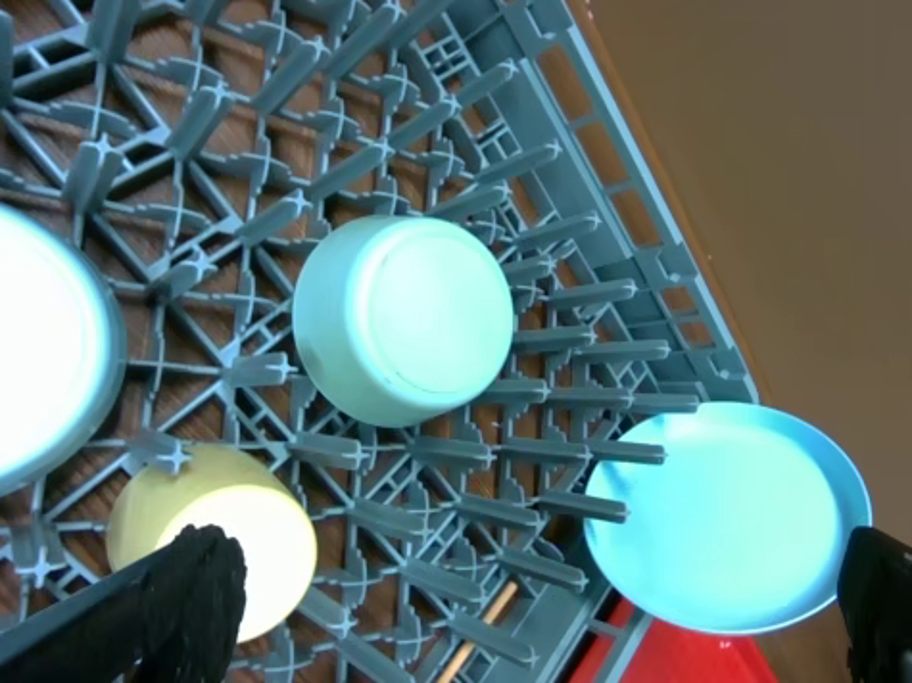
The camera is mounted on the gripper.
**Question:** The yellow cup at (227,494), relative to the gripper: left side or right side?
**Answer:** Left

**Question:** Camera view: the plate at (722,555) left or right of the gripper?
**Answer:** Right

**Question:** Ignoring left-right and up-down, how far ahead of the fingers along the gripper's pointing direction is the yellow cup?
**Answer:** 107 millimeters

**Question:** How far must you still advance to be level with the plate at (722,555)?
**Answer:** 228 millimeters

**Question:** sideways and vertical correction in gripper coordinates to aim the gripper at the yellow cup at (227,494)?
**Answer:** 115 millimeters to the left and 78 millimeters down

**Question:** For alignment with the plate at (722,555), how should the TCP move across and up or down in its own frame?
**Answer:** 116 millimeters to the right and 229 millimeters down

